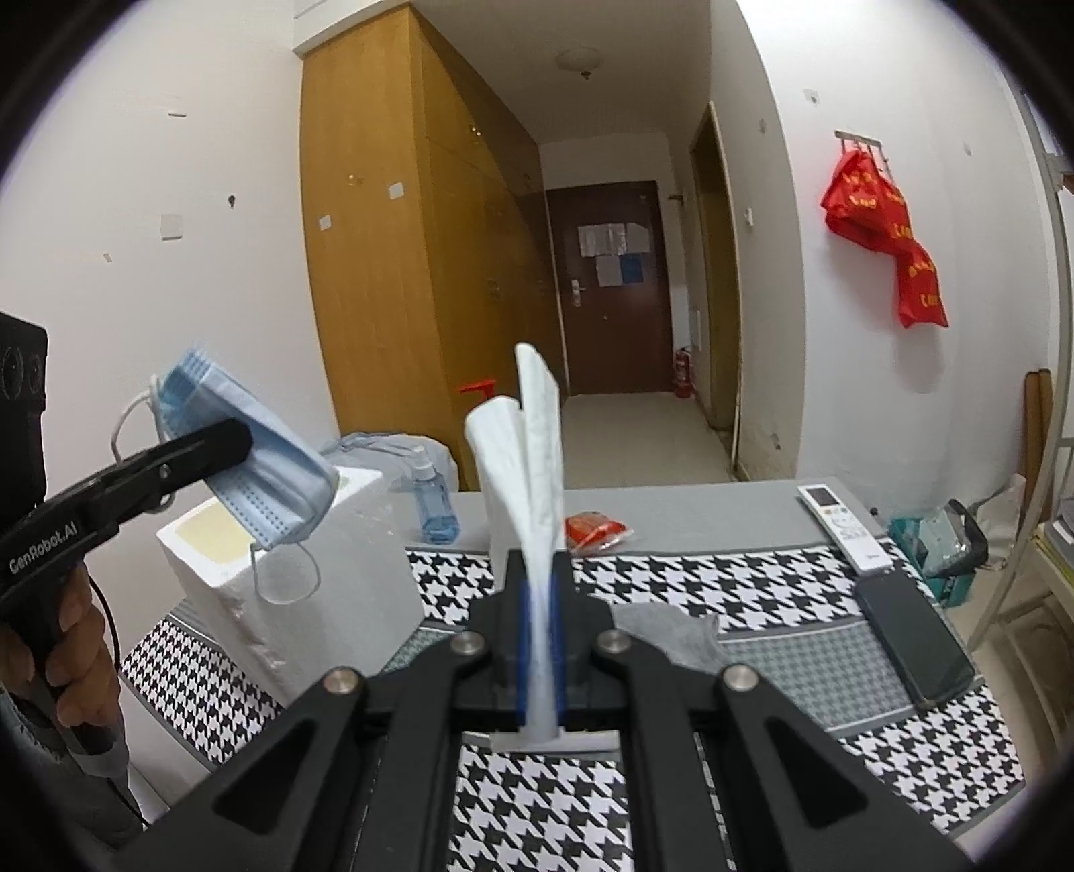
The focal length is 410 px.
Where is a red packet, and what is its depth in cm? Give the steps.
Location: (595, 530)
Opposite edges: (594, 512), (603, 553)
Apparent size = √((603 − 594)² + (553 − 512)²) = 42 px
Actual size ≈ 4.9 cm
Distance from the camera = focal length × actual size / apparent size = 410 × 4.9 / 42 = 47.8 cm
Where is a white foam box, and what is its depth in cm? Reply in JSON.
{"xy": [282, 571], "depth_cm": 23.1}
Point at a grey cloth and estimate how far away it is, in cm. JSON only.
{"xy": [672, 628], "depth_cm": 31.8}
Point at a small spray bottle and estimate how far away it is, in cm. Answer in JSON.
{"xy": [430, 504], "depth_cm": 49.6}
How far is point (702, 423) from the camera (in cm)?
291.7
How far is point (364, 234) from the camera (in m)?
1.34
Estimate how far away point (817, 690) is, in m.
0.23
